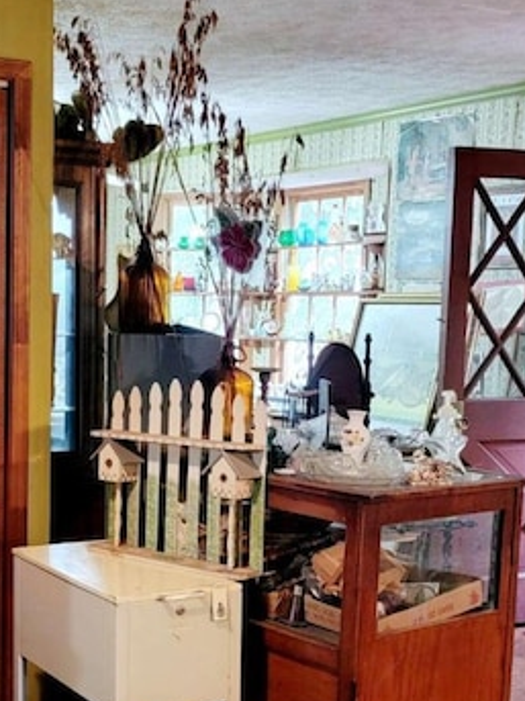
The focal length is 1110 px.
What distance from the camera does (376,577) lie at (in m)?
2.53

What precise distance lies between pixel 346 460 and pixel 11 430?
1.21 metres

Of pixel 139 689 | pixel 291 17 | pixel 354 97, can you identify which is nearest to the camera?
pixel 139 689

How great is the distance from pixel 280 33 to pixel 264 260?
2.62m

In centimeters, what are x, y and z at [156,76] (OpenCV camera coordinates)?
(-51, -128, 525)

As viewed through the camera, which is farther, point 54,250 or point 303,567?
point 54,250

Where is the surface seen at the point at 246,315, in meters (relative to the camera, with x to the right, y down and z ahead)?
(-0.12, -0.22, 7.44)

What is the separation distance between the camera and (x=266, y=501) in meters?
2.72

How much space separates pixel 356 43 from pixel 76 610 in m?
3.15

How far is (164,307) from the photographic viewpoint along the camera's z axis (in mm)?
3796

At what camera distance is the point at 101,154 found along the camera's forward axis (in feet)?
12.8

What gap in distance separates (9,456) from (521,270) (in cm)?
270

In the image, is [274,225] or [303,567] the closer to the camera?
[303,567]

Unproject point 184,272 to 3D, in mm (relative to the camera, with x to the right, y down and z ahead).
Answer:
(-577, -558, 8094)

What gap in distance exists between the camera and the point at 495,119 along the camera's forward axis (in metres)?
5.98

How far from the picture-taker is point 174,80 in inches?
149

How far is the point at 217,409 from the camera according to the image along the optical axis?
267cm

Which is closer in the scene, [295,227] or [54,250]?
[54,250]

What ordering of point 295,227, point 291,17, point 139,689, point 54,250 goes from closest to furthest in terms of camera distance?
point 139,689 < point 54,250 < point 291,17 < point 295,227

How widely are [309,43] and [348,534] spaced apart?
2.96 metres

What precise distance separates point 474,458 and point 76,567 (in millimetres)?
2642

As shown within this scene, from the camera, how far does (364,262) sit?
6772mm

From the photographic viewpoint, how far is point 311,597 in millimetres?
2677
